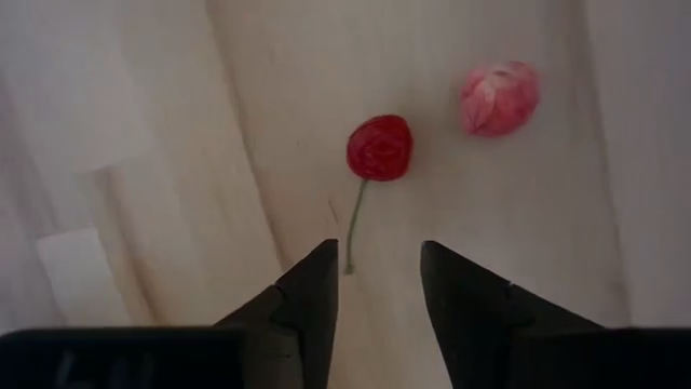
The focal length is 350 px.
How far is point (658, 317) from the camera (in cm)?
13.6
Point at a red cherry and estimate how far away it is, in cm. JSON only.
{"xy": [379, 148], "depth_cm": 12.9}
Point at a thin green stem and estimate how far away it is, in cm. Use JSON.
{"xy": [351, 225], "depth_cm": 15.2}
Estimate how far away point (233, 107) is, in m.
0.153
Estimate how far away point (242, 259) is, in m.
0.165
